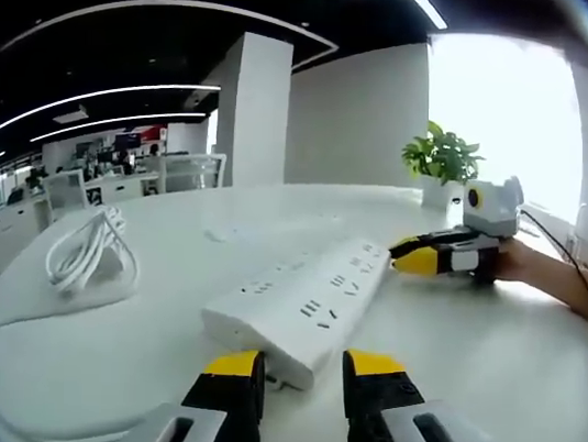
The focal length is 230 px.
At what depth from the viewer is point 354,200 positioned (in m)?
0.637

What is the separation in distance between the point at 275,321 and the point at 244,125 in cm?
245.0

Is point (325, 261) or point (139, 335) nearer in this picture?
point (139, 335)

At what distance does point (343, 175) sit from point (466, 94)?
1650mm

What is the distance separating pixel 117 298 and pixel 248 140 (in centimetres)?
239.0

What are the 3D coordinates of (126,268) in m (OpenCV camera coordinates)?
(-0.175, 0.046, 0.191)

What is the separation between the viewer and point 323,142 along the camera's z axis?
2705mm

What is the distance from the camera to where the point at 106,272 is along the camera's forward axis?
17.6 centimetres

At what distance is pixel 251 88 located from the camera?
85.17 inches

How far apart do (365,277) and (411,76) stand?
7.858 ft

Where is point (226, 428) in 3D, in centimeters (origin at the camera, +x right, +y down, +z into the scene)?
(-2.0, 6.0, 4.5)

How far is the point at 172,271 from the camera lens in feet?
0.661

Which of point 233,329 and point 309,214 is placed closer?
point 233,329

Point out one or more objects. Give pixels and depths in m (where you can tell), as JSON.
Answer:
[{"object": "coiled white cable", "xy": [90, 249]}, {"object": "potted plant", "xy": [442, 155], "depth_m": 0.720}, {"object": "white pillar", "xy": [261, 111], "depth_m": 2.301}, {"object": "white desk", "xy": [464, 353], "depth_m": 0.115}, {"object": "white power strip", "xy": [304, 298], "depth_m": 0.138}]

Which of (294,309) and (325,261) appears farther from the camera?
(325,261)

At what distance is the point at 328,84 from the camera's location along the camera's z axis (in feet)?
8.240

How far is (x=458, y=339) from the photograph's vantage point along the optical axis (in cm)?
13.1

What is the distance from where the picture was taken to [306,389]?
0.097 meters
